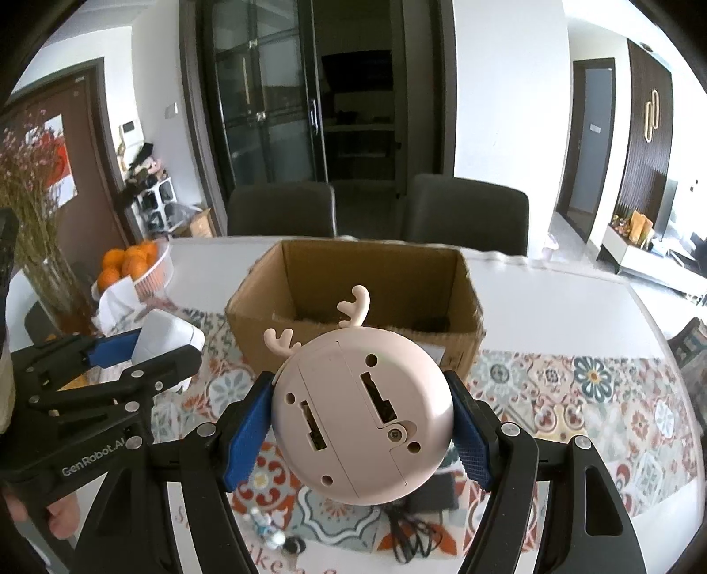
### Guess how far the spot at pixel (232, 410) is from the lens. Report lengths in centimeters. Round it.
8 centimeters

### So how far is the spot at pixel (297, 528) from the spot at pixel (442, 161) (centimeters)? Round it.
145 centimeters

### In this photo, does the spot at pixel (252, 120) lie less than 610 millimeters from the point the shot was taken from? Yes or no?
No

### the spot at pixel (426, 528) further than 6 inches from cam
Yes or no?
Yes

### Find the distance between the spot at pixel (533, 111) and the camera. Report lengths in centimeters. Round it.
85 centimeters

